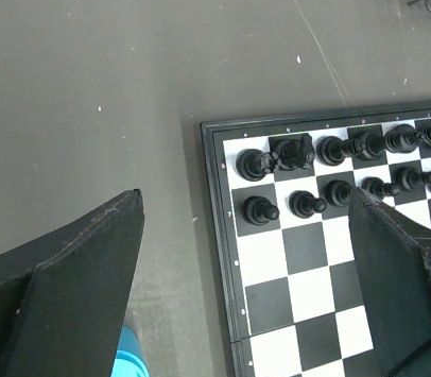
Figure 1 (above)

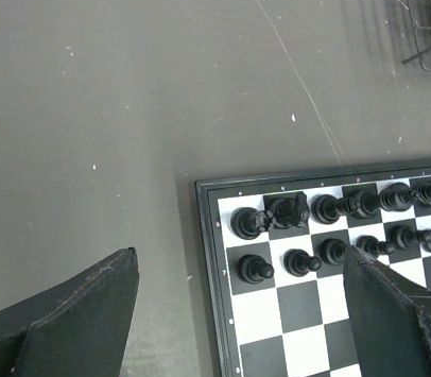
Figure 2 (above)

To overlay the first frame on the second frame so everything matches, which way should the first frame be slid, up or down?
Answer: down
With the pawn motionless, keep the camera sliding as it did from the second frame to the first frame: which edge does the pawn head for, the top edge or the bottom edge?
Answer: the top edge
